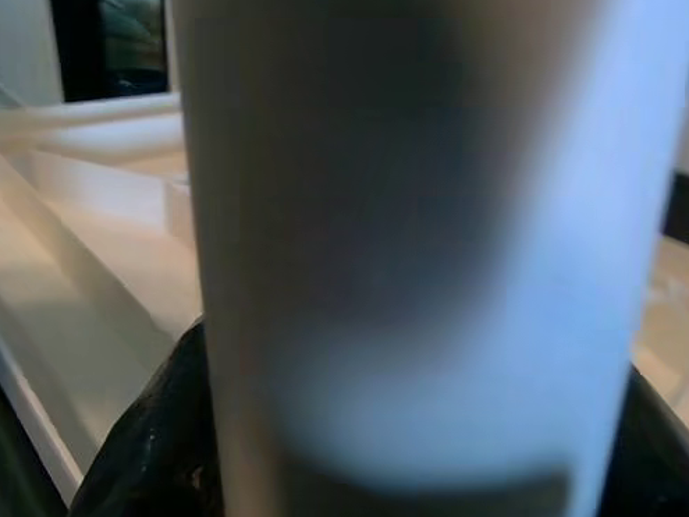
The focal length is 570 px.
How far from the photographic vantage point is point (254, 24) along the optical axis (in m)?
0.051

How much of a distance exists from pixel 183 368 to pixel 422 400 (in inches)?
1.21

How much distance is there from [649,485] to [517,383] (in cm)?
1.9

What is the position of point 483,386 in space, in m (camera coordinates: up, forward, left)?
(-0.013, 0.055, -0.014)

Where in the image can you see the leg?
(426,208)

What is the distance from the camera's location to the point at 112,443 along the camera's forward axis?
0.062 m

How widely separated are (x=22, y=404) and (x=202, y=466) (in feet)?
0.545

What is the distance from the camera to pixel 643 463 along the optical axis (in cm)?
5.9

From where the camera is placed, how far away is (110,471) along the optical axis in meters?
0.060

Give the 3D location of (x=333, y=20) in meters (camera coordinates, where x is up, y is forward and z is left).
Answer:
(0.021, 0.049, 0.001)

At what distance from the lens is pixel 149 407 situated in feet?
0.213

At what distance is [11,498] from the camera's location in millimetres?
171

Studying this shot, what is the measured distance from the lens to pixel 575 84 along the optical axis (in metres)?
0.049

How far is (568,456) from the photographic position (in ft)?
0.190
